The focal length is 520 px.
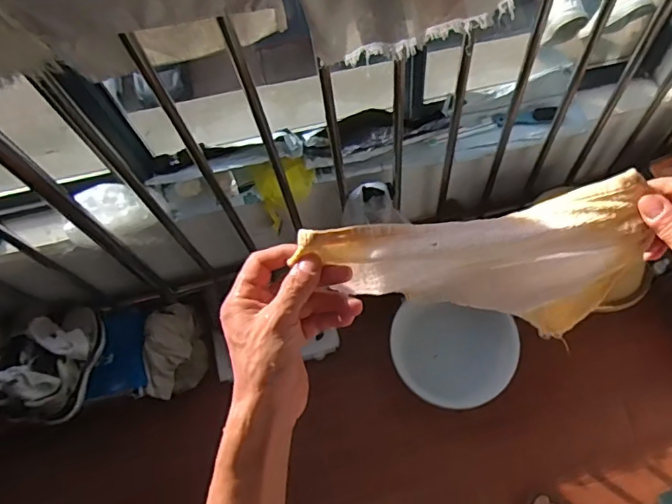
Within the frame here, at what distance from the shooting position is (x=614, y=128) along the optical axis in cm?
128.6

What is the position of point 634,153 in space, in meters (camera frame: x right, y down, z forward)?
(0.841, -0.275, 1.360)

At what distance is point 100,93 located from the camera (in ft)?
3.401

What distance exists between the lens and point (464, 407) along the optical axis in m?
1.364

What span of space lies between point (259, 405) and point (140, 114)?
105.7 cm

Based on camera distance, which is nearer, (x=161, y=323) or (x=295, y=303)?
(x=295, y=303)

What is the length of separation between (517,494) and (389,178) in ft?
2.827

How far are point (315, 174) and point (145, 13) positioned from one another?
62.0 cm

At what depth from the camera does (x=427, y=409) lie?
4.571ft

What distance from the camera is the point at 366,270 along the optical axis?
48.2cm

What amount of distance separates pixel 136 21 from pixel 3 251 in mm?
799

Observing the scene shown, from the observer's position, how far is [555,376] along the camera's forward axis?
1386mm

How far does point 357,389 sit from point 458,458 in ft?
1.032

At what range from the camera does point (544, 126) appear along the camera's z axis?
48.59 inches

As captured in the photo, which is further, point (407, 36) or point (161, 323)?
point (161, 323)

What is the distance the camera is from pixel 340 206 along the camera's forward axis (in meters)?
1.291

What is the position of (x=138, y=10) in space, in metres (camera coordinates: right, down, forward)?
(-0.239, -0.299, 0.659)

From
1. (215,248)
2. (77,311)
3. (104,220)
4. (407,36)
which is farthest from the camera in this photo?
(77,311)

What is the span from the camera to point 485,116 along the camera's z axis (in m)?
1.262

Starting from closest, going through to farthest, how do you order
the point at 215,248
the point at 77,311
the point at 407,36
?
the point at 407,36 < the point at 215,248 < the point at 77,311

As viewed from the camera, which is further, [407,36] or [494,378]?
[494,378]

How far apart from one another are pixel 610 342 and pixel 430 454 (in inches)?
22.64

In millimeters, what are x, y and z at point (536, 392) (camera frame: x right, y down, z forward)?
(542, 376, 1380)
